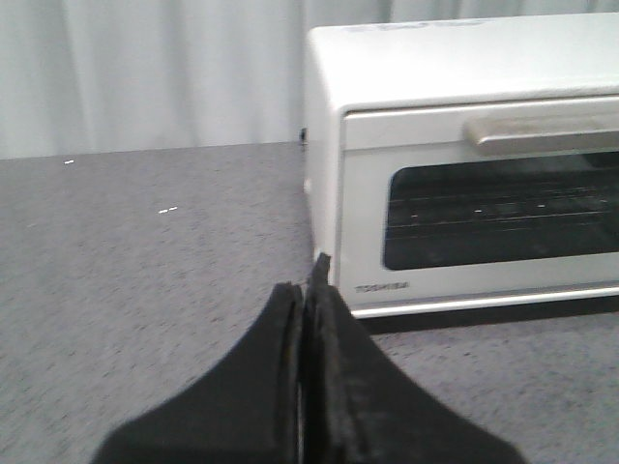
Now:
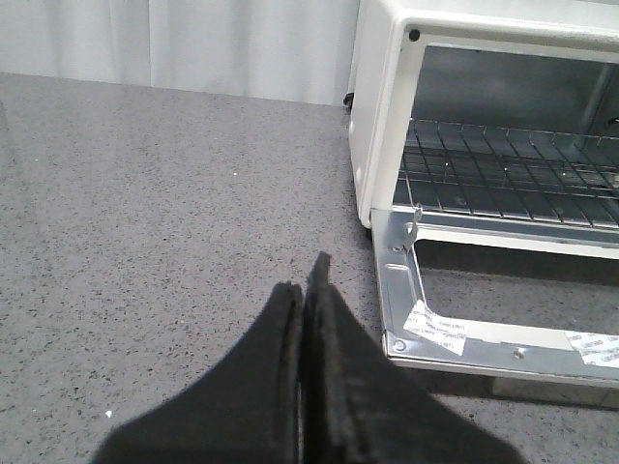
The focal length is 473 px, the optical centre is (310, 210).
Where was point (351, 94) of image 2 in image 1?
[306, 131]
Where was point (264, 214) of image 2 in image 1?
[226, 304]
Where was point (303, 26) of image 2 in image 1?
[243, 67]
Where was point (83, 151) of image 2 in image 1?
[19, 254]
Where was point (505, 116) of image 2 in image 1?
hidden
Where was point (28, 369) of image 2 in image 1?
out of view
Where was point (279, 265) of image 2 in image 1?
hidden
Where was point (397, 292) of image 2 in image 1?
hidden
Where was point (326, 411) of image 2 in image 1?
on the gripper
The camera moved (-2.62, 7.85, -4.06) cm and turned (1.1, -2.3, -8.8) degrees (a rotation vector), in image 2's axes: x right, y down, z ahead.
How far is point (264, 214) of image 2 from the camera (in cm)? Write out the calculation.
In image 1: (226, 304)
Lens distortion: small
With the camera's turn undone = (226, 304) rotated by (-1.1, 2.3, 8.8) degrees = (231, 300)
Parallax in y = 300 - 214 = 86 px
Pixels from centre = 300 - 210 = 90 px
Depth = (focal length * move down - pixels from centre * move ahead) / parallax = (473 * 7.85 - 90 * (-4.06)) / 86 = (3713.05 - (-365.4)) / 86 = 4078.45 / 86 = 47.4 cm
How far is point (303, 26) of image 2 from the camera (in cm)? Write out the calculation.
In image 1: (243, 67)
Lens distortion: small
With the camera's turn undone = (243, 67) rotated by (-1.1, 2.3, 8.8) degrees = (284, 70)
Parallax in y = 70 - 26 = 44 px
Pixels from centre = 70 - 210 = -140 px
Depth = (focal length * move down - pixels from centre * move ahead) / parallax = (473 * 7.85 - (-140) * (-4.06)) / 44 = (3713.05 - 568.4) / 44 = 3144.65 / 44 = 71.5 cm
